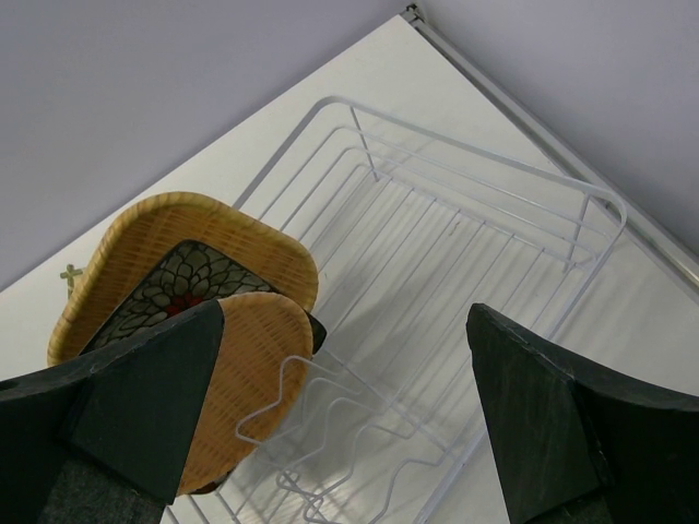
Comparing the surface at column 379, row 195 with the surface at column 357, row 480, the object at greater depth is the surface at column 379, row 195.
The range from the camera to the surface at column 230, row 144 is 64.1 cm.
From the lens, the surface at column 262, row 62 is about 60.9 cm away.
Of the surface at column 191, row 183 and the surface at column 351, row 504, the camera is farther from the surface at column 191, row 183.
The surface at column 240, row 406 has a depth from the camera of 34.6 cm.
